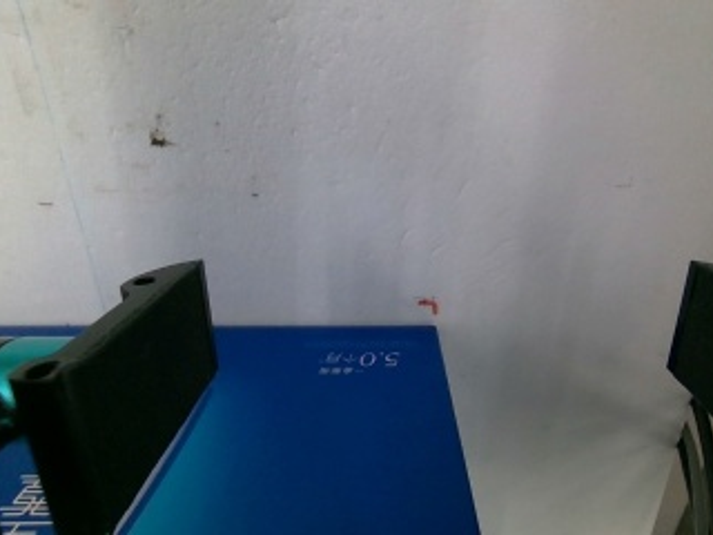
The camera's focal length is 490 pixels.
Determine whether point (513, 277) is located at a distance greater than 50 cm from the camera.
A. Yes
B. No
B. No
Check whether the distance from the camera to point (600, 134) is below 11 cm.
A. No
B. Yes
A. No
How far is point (14, 288) from where the picture was taken?
A. 23.1 cm
B. 12.2 cm
C. 6.4 cm
D. 43.9 cm
A. 23.1 cm
Length of the straight line joining point (292, 275) and point (217, 279)?
A. 14.0 cm
B. 6.9 cm
C. 3.4 cm
C. 3.4 cm
